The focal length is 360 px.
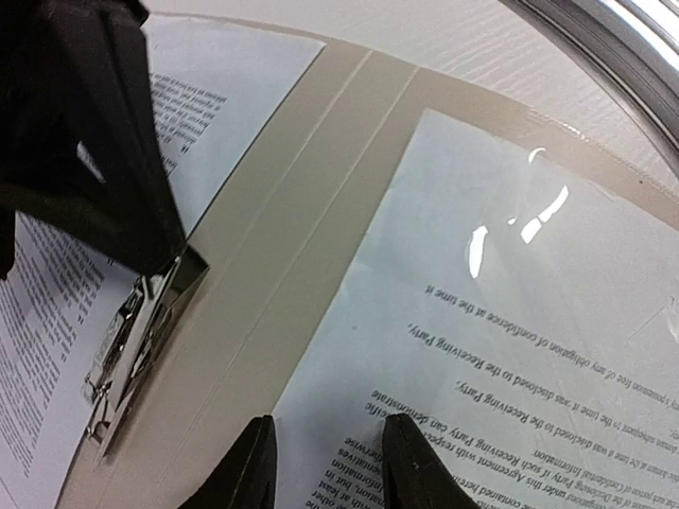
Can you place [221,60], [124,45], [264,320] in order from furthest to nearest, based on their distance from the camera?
1. [221,60]
2. [264,320]
3. [124,45]

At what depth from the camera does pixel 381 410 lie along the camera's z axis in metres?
0.09

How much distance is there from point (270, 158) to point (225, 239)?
0.107ft

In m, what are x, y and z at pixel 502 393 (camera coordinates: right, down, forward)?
(0.049, 0.041, 0.088)

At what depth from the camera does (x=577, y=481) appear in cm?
7.4

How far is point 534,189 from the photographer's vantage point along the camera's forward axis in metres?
0.10

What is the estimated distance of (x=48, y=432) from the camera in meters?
0.12

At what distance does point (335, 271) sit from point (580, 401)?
0.279ft

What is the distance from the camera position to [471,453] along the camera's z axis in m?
0.09

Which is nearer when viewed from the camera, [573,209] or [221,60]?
[573,209]

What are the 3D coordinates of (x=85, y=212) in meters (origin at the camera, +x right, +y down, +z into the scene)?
(-0.069, -0.010, 0.087)

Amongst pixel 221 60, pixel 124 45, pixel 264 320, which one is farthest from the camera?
pixel 221 60

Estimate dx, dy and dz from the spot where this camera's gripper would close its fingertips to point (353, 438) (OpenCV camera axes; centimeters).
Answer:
(0.7, 0.2, 0.1)

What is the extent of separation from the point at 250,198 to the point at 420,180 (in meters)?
0.06

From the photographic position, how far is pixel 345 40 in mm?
133

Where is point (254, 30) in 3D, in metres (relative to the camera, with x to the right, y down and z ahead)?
(-0.036, -0.104, 0.148)

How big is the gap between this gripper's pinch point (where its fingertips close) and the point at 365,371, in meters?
0.02

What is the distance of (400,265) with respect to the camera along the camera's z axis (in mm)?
104

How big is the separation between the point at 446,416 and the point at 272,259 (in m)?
0.07

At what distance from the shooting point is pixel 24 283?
0.452 ft

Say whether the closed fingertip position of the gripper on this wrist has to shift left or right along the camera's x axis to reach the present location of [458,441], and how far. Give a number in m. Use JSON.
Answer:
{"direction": "right", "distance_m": 0.037}

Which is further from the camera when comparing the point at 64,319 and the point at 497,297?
the point at 64,319

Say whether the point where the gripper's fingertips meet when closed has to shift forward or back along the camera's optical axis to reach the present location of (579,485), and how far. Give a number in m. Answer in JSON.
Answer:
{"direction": "back", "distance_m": 0.020}

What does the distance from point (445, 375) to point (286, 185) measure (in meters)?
0.08

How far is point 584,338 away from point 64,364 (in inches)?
7.58

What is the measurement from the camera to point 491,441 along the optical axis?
85 millimetres

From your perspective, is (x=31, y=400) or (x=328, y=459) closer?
(x=328, y=459)
